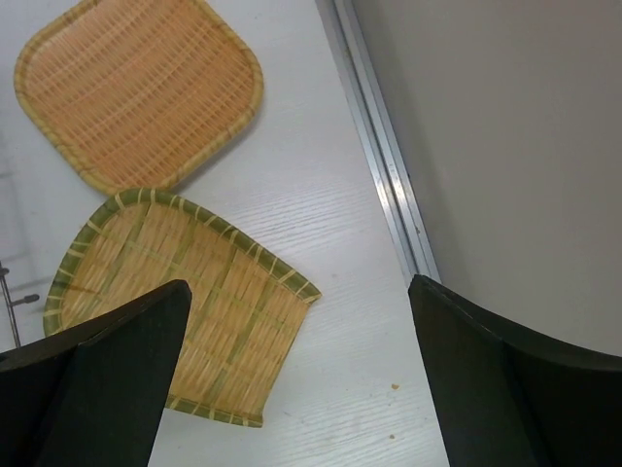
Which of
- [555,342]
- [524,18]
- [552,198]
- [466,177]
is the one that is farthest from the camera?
[466,177]

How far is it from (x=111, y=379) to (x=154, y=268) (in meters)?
0.277

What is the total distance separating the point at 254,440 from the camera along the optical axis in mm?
345

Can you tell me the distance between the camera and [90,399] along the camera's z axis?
0.273ft

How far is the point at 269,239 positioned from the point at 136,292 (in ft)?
0.424

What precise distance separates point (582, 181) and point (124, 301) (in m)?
0.358

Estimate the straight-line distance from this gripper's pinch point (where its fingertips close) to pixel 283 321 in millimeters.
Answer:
195

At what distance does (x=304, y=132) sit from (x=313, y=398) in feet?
0.839

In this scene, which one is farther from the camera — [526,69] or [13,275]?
[13,275]

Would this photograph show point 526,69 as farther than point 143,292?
No

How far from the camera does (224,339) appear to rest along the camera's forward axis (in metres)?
0.340

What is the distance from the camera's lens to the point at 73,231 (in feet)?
1.183

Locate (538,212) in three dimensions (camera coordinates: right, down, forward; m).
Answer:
(0.158, -0.017, 0.266)

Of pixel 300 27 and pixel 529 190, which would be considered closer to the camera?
pixel 529 190

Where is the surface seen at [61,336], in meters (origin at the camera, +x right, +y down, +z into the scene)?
(-0.061, 0.024, 0.092)

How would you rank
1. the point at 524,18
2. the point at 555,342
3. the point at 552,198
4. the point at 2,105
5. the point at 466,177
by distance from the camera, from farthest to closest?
the point at 2,105 → the point at 466,177 → the point at 552,198 → the point at 524,18 → the point at 555,342

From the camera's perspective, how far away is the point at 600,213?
21.7 centimetres

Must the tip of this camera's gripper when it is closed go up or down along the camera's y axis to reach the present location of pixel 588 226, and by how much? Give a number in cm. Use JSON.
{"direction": "up", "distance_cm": 2.5}

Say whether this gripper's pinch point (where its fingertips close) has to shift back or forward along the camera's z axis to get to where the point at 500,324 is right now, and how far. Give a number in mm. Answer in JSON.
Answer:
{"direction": "back", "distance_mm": 55}

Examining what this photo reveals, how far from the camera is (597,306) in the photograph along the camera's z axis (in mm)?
238

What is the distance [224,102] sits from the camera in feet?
1.203

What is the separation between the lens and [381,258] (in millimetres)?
374

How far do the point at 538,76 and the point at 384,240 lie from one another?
190 mm

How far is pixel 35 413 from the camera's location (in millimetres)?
67

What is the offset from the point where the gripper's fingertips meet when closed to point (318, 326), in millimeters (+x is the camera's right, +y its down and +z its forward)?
(10, 65, 213)

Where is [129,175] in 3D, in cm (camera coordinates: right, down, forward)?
(-16.7, -5.6, 34.9)

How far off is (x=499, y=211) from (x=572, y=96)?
11.3cm
